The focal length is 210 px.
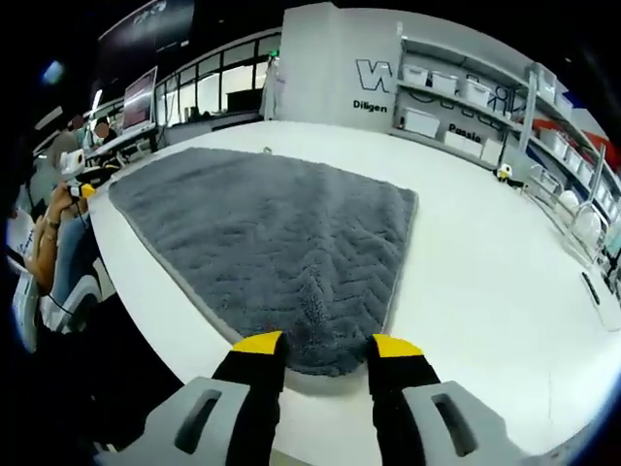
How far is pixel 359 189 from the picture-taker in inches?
11.37

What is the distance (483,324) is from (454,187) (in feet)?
1.26

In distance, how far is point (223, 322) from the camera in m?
0.13

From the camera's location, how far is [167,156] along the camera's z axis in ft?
1.60

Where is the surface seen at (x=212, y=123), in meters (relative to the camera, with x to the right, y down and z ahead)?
(-1.298, -1.403, 1.887)

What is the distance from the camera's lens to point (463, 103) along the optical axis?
1314 mm

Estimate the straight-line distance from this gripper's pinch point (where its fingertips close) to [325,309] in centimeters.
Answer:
1.6

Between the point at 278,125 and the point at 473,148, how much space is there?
2.06 metres

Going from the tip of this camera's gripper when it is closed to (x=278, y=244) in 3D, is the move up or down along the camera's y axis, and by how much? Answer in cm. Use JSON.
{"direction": "up", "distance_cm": 5.3}

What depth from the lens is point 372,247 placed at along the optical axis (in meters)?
0.20

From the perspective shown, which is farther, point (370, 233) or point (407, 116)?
point (407, 116)

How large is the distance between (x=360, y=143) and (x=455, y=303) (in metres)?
0.65

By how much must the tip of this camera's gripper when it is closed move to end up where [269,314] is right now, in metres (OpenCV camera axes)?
(-0.049, -0.004, 0.010)

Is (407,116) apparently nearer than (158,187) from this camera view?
No

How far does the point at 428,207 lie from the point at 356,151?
0.32 m

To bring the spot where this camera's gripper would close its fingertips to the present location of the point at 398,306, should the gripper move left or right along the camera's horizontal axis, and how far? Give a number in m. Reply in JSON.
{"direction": "right", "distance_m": 0.050}

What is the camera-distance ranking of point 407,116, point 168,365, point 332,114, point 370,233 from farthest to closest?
point 332,114, point 407,116, point 370,233, point 168,365

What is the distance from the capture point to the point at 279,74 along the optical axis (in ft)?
7.00

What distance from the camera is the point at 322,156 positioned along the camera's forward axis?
461 mm

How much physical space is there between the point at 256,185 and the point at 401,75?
2724 millimetres

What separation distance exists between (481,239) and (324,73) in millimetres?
2926

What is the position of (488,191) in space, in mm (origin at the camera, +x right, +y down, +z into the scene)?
(500, -150, 450)

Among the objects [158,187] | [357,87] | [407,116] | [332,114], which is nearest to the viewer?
[158,187]

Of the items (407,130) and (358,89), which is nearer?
(407,130)

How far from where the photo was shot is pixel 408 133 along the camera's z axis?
1.82 metres

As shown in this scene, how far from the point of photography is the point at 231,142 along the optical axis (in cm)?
60.7

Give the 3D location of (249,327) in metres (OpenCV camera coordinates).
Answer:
(-0.049, 0.059, 0.127)
